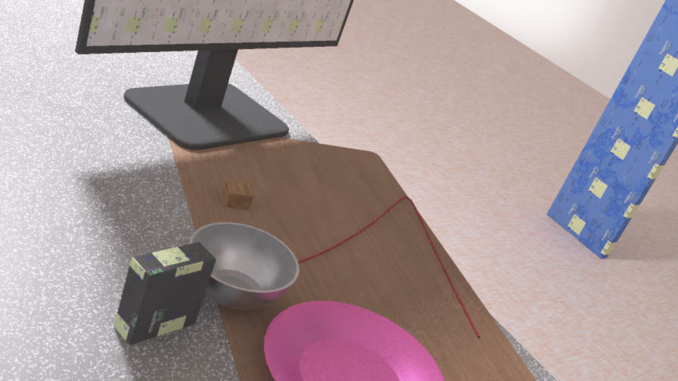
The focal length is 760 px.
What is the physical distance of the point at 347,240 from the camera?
997mm

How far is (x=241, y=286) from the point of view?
0.833 m

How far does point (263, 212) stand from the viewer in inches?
38.98

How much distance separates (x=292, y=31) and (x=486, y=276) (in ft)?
5.694

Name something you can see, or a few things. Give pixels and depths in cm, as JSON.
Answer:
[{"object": "monitor", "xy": [217, 49], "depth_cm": 110.5}, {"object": "bowl", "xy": [247, 265], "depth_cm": 85.7}, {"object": "box", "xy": [163, 292], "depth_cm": 69.8}]

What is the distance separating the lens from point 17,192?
0.849 metres

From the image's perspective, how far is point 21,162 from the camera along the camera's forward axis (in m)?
0.902

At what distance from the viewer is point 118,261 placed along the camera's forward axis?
0.807 metres

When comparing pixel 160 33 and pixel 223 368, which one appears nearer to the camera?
pixel 223 368

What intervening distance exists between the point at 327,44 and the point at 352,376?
680 mm

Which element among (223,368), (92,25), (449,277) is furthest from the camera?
(449,277)

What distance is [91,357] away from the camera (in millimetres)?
679

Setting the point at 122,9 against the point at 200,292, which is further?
the point at 122,9

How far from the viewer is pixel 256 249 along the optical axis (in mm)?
859

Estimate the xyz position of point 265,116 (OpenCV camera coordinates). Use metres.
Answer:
(-0.118, -0.118, 1.220)

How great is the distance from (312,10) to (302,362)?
2.102 ft

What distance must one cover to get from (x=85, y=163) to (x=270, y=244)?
0.271 metres

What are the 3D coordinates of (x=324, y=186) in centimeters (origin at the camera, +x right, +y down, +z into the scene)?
(-2.1, -0.6, 110.8)
